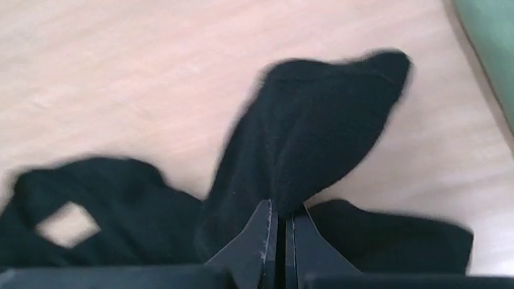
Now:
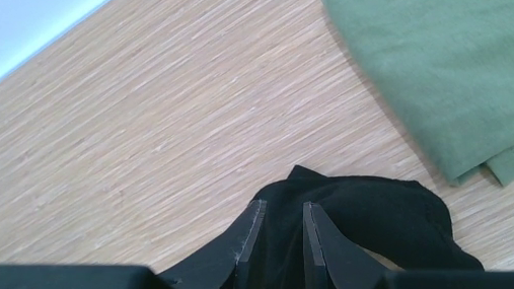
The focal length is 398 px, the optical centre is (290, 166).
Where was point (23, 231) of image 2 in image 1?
[19, 130]
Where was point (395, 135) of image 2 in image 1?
[489, 119]
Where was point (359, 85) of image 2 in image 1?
[456, 49]
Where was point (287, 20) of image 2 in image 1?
out of view
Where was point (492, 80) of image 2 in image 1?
out of view
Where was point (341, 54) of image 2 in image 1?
[438, 1]
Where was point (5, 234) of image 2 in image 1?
out of view
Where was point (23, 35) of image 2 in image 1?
out of view
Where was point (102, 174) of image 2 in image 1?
[120, 83]
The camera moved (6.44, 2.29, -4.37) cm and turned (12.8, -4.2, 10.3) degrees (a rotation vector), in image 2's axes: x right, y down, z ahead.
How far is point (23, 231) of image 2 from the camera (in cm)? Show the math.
Match in image 1: (19, 130)
Lens distortion: small
With the camera's turn undone = (19, 130) rotated by (-12.8, 4.2, -10.3) degrees = (61, 264)
Parallax in x = 61 − 23 = 38 px
Pixels from centre = 61 − 290 = -229 px
Depth = (focal length × move right − pixels from centre × move ahead) ÷ parallax = (398 × 6.44 − (-229) × (-4.37)) ÷ 38 = (2563.12 − 1000.73) ÷ 38 = 1562.39 ÷ 38 = 41.1 cm
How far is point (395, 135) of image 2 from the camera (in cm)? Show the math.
Match in image 1: (489, 119)
Lens distortion: small
With the camera's turn undone = (489, 119) rotated by (-12.8, 4.2, -10.3) degrees = (520, 169)
Parallax in x = 520 − 395 = 125 px
Pixels from centre = 520 − 290 = 230 px
Depth = (focal length × move right − pixels from centre × move ahead) ÷ parallax = (398 × 6.44 − 230 × (-4.37)) ÷ 125 = (2563.12 − (-1005.1)) ÷ 125 = 3568.22 ÷ 125 = 28.5 cm
